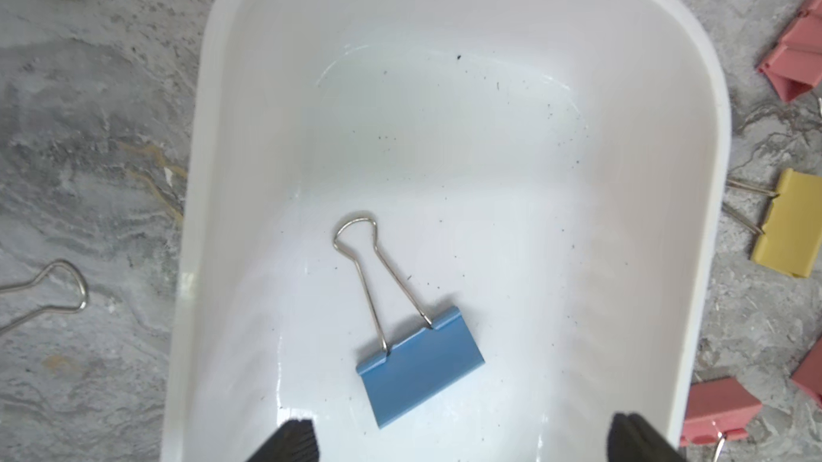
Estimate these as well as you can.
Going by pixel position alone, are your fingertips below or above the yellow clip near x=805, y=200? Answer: In the image, the fingertips are below the yellow clip near x=805, y=200.
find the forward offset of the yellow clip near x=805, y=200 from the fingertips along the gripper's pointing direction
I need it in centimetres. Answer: Roughly 12.5 centimetres.
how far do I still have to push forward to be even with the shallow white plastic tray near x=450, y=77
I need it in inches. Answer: The shallow white plastic tray near x=450, y=77 is 4.5 inches ahead.
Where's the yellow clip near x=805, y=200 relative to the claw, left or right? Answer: Going by the photo, right.
